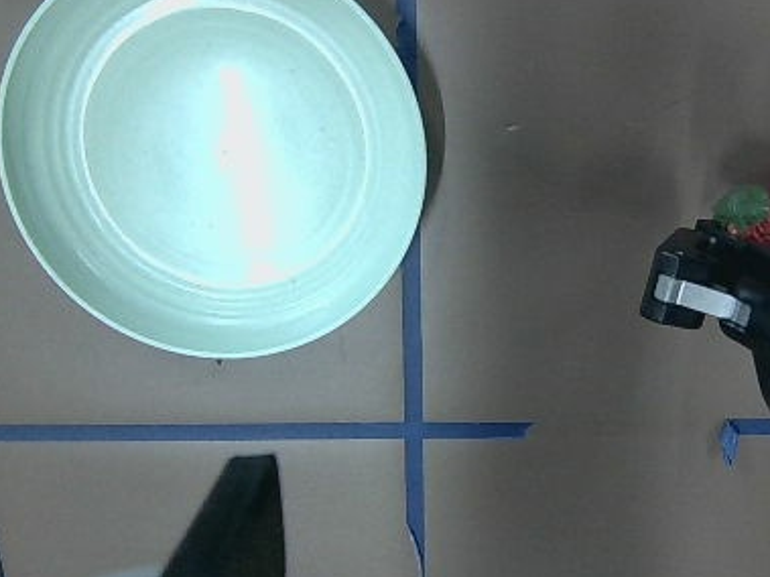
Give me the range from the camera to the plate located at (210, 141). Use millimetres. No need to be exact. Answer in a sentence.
From where the picture was taken, the plate located at (210, 141) is about 457 millimeters away.
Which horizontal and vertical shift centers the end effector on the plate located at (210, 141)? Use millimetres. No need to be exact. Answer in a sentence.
The gripper is lined up with the plate located at (210, 141) once it moves 156 millimeters left and 25 millimeters up.
